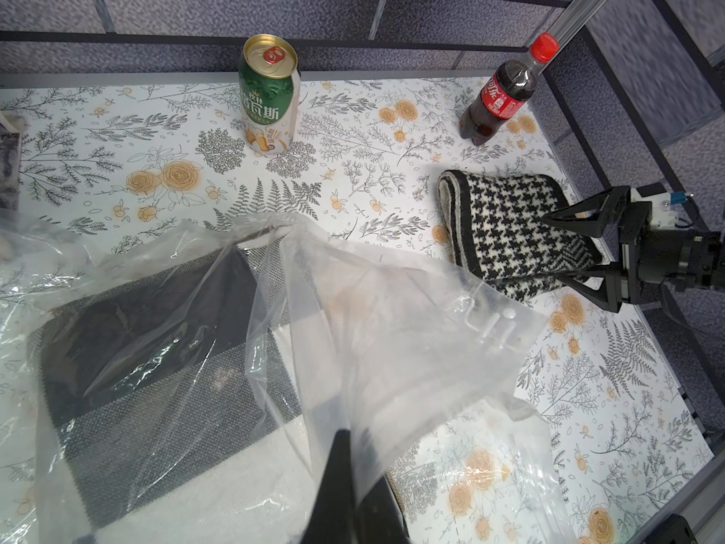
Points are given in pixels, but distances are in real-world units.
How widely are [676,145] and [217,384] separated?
0.746m

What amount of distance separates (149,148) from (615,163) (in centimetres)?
77.4

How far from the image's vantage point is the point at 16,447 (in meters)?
0.241

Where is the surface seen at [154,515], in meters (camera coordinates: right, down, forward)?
(-0.162, 0.176, 0.229)

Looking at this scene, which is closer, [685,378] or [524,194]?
[524,194]

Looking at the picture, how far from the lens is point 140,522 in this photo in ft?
0.746

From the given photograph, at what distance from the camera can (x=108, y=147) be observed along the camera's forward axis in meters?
0.336

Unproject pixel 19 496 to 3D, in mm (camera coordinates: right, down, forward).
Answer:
(-280, 171, 235)

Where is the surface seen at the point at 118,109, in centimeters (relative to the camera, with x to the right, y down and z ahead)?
(-29.5, -18.4, 35.2)

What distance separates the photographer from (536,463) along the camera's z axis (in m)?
0.397

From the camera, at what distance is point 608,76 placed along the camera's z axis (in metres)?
0.583

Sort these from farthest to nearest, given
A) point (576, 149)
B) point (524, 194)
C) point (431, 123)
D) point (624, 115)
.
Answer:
point (576, 149)
point (624, 115)
point (431, 123)
point (524, 194)

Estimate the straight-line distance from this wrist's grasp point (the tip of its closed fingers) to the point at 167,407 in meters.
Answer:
0.227

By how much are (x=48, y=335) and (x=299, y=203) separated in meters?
0.273

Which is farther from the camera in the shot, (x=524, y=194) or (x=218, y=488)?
(x=524, y=194)

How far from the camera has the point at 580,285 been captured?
0.432m

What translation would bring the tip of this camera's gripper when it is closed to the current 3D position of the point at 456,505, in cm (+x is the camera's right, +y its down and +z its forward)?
(10.8, 19.3, 25.2)

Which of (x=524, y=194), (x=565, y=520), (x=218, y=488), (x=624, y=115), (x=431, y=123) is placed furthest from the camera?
(x=624, y=115)

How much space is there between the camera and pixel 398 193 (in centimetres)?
45.4

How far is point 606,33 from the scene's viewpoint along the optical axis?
0.572m

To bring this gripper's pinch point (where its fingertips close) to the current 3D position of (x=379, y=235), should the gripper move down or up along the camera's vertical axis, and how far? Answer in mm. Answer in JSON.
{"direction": "up", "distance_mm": 97}

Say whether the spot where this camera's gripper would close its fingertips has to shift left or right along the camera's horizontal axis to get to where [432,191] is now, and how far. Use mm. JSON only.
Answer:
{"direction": "right", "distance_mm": 111}

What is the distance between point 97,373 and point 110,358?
0.013 meters

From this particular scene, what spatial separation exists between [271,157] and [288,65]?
0.117 m

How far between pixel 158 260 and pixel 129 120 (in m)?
0.175

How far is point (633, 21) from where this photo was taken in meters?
0.538

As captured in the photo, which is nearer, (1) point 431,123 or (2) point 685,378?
(1) point 431,123
